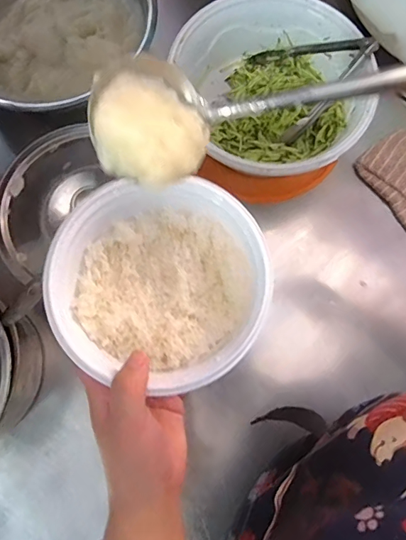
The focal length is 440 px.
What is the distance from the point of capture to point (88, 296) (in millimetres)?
343

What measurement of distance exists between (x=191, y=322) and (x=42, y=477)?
29.8 cm

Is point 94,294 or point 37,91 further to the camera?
point 37,91

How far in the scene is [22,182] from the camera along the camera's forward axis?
18.96 inches

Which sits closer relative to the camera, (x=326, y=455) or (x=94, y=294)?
(x=326, y=455)

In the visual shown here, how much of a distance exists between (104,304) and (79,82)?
13.12 inches

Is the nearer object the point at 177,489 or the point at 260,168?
the point at 177,489

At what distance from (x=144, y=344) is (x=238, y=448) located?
266mm

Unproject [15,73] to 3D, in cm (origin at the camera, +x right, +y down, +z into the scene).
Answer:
(-24.0, -25.2, 56.2)

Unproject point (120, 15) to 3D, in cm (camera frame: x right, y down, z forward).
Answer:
(-11.2, -34.5, 58.6)

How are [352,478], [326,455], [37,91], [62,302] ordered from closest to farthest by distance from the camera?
1. [352,478]
2. [326,455]
3. [62,302]
4. [37,91]

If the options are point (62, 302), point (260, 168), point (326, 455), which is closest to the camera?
point (326, 455)

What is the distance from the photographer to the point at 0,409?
43.6cm

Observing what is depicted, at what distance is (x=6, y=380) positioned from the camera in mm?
436

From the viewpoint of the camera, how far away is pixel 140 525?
0.961ft

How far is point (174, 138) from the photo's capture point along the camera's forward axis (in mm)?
252

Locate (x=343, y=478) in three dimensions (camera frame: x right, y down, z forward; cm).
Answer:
(8.4, 12.4, 27.1)

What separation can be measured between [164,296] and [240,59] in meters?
0.409

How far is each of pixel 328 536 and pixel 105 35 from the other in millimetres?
574

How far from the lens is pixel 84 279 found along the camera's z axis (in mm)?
361

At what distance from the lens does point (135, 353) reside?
0.316 metres

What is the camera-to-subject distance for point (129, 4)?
595mm

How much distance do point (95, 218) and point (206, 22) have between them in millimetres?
343
